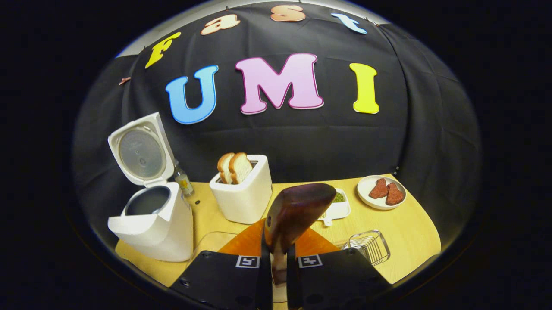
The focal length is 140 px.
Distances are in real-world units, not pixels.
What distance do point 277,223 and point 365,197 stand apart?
469mm

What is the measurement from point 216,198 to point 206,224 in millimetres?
140

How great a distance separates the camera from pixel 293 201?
65 millimetres

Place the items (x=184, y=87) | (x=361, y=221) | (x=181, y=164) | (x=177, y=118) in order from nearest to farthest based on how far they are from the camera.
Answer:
(x=361, y=221) < (x=184, y=87) < (x=177, y=118) < (x=181, y=164)

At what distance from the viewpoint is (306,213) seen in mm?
63

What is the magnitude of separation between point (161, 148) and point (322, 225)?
0.525 metres

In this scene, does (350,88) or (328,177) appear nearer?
(350,88)

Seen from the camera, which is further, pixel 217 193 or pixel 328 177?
pixel 328 177

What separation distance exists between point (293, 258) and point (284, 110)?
0.577 metres

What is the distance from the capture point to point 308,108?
55.0cm

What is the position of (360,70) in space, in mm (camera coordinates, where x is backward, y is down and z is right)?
(-455, -488, 414)

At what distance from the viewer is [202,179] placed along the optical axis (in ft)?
2.234

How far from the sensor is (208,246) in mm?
270

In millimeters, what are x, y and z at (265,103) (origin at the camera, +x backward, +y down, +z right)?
(-546, -263, -51)

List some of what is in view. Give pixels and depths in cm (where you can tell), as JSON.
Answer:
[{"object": "wire holder", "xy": [367, 246]}, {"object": "small bottle", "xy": [183, 180], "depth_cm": 48.4}, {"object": "spoon", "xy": [297, 211], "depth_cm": 6.3}, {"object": "cooker", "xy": [151, 223]}, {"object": "white toaster", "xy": [243, 193], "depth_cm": 32.0}]

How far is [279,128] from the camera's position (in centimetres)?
58.7

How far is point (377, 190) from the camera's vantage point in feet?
1.308

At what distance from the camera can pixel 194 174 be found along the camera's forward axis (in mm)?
664
